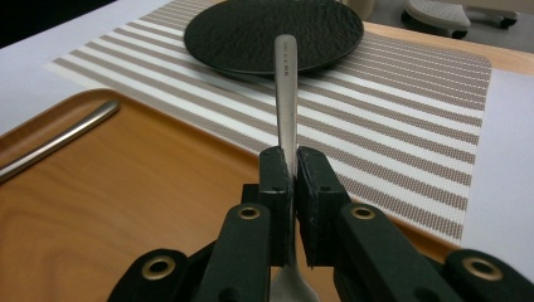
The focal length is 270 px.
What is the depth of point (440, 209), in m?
0.179
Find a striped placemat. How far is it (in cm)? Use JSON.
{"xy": [392, 106], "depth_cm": 24.9}
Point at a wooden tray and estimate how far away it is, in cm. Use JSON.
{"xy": [132, 193], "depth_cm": 19.5}
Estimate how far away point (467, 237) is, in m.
0.166
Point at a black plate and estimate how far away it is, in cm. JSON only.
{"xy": [232, 32], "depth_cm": 34.2}
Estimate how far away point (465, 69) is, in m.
0.281
